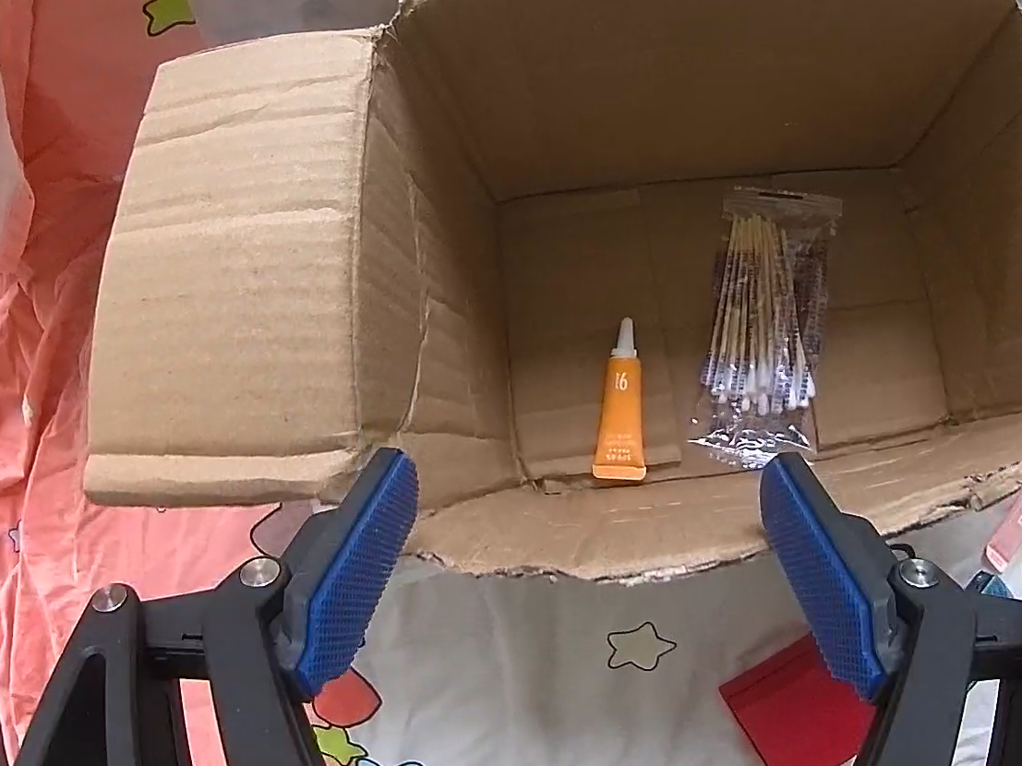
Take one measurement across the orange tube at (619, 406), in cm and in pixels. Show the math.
True size ~ 7.2 cm
Edges: (619, 328), (619, 481)
Apparent size = 481 - 328 = 153 px
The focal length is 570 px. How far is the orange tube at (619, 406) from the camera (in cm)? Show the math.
Distance from the camera = focal length * true size / apparent size = 570 * 7.2 / 153 = 26.8 cm
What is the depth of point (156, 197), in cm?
12.5
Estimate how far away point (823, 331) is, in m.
0.268
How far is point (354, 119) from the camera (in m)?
0.145
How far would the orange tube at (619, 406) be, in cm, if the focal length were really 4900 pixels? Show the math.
Distance from the camera = focal length * true size / apparent size = 4900 * 7.2 / 153 = 230.6 cm
